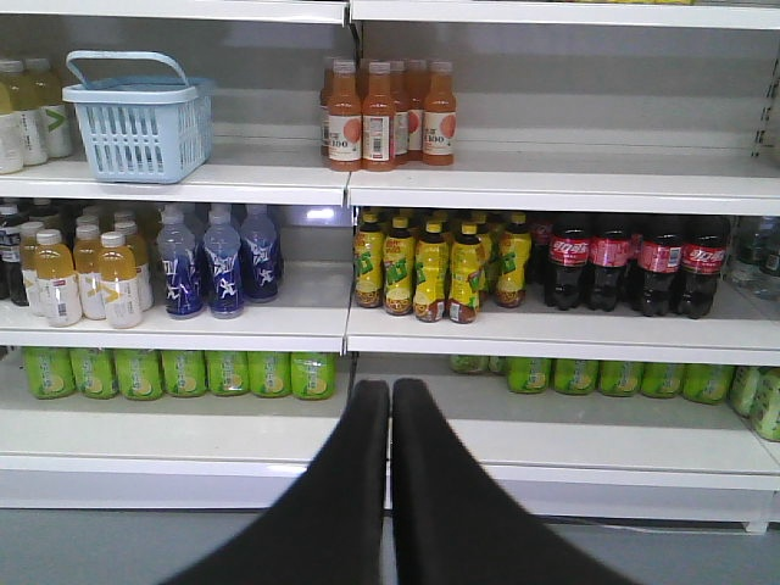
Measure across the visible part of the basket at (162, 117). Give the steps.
Physical size ≈ 25.2 cm
Edge pixels: (76, 117), (211, 117)
Apparent size = 211 - 76 = 135 px
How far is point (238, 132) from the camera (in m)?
1.368
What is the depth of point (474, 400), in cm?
141.5
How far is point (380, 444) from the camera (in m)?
0.090
